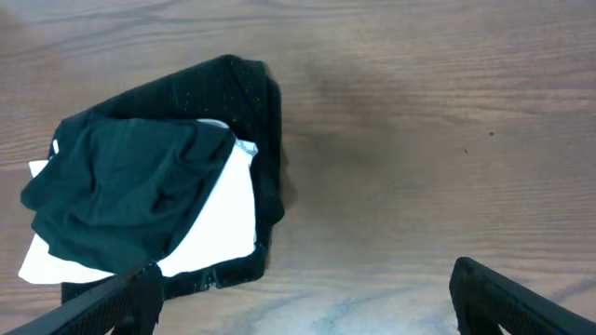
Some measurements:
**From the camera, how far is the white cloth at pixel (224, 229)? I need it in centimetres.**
27.3 centimetres

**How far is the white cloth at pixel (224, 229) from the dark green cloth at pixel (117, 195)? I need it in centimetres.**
9.0 centimetres

